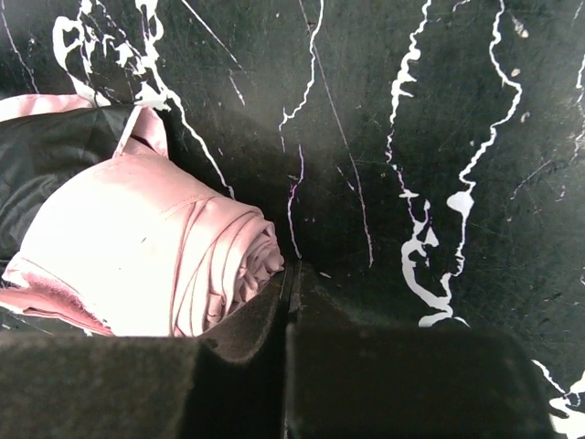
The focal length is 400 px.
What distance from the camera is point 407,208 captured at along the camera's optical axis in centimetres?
11.9

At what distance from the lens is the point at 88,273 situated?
12.0 cm

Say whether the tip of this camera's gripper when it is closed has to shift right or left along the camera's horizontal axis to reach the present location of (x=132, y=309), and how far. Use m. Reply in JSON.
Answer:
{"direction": "left", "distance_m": 0.048}

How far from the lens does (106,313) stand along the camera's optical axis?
0.123 meters

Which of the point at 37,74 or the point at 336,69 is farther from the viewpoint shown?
the point at 37,74

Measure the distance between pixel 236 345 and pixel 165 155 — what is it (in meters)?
0.091

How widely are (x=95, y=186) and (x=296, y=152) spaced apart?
0.061 metres

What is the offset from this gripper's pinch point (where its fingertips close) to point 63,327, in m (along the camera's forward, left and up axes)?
(0.133, 0.159, -0.056)

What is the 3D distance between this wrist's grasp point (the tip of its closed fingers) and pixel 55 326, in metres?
0.227

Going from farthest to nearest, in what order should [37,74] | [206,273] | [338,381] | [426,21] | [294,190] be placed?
1. [37,74]
2. [294,190]
3. [206,273]
4. [426,21]
5. [338,381]

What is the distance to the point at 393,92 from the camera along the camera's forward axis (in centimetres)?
10.5

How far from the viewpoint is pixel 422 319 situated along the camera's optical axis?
0.138 m

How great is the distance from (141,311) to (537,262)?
116 millimetres

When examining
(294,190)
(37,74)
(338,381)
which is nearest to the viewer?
(338,381)

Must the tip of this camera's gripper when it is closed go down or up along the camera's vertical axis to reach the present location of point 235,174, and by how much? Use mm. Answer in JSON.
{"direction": "up", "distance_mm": 35}

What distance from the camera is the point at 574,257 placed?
0.104 meters

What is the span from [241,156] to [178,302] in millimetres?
53

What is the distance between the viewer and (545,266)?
10.9cm

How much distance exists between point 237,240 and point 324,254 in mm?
38

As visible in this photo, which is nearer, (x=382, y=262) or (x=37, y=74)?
(x=382, y=262)

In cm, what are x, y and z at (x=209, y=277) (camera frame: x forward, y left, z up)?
(11.7, 2.4, -1.7)

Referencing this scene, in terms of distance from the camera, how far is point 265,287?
0.376ft

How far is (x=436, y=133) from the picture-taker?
10.5 cm

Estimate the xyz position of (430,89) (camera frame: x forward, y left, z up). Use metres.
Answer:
(0.100, -0.036, 0.034)

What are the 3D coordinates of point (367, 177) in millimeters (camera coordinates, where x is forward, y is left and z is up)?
(121, -23, 13)

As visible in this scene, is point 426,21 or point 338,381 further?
point 426,21

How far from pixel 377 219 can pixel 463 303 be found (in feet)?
0.132
